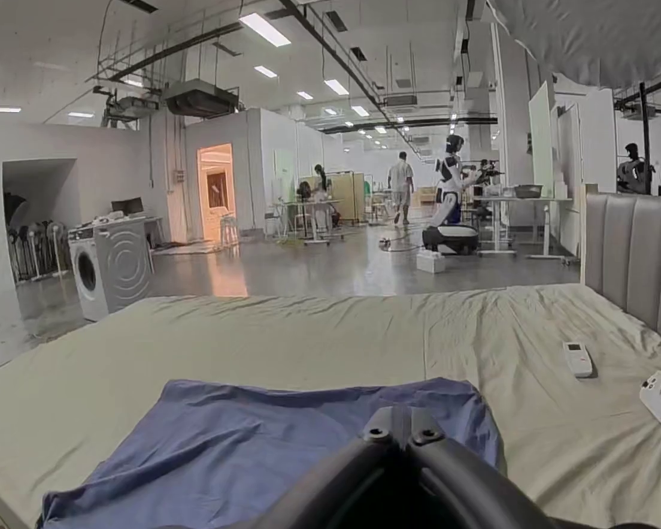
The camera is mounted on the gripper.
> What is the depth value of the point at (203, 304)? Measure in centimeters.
134 centimeters.
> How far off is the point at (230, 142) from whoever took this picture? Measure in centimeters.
Maybe 756 centimeters.
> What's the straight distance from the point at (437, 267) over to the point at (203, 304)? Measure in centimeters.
Best guess: 254 centimeters.
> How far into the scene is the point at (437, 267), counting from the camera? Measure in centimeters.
331 centimeters, roughly.
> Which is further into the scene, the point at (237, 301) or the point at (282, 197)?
The point at (282, 197) is more distant.
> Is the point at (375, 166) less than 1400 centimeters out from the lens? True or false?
True.
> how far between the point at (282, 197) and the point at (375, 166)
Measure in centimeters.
Somewhere around 230 centimeters.
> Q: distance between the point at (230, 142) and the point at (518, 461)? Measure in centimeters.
About 827 centimeters, straight-line.
